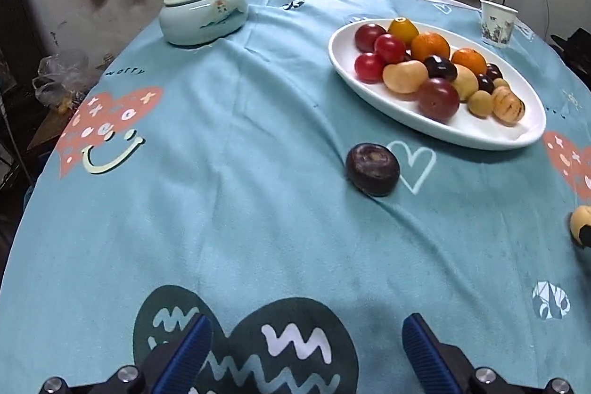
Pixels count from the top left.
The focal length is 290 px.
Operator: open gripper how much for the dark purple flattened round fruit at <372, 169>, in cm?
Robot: 4.1 cm
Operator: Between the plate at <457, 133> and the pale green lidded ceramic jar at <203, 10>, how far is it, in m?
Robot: 0.347 m
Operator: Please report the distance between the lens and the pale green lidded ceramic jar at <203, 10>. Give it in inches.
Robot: 11.0 in
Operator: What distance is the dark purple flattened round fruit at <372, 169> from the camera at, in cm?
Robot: 19.4 cm
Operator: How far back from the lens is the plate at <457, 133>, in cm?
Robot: 19.0 cm
